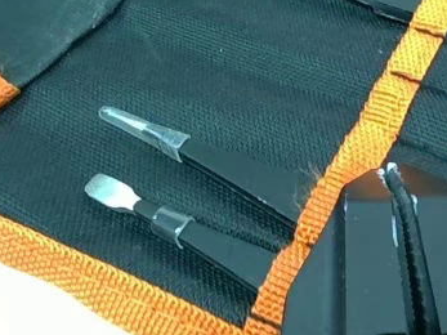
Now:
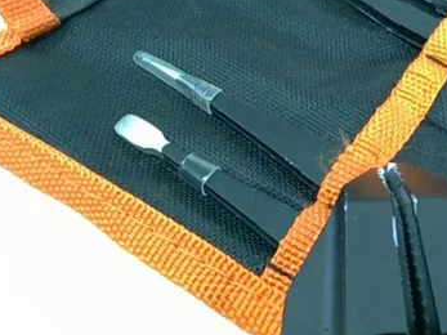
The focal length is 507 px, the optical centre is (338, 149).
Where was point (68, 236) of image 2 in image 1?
[54, 305]
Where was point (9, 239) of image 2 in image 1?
out of view
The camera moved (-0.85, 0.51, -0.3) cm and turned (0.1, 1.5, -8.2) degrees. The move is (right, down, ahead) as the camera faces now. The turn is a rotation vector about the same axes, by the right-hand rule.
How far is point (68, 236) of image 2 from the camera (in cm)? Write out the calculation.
In image 1: (54, 305)
Lens distortion: small
With the camera's turn undone = (54, 305) rotated by (-0.1, -1.5, 8.2) degrees = (16, 265)
Parallax in x = 16 - 68 = -52 px
Pixels from centre = 16 - 338 = -322 px
Depth = (focal length * move right - pixels from centre * move ahead) / parallax = (507 * (-0.85) - (-322) * (-0.3)) / (-52) = (-430.95 - 96.6) / (-52) = -527.55 / (-52) = 10.1 cm
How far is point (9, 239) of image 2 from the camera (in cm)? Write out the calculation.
In image 1: out of view, so can't triangulate
Depth ≈ 9.9 cm
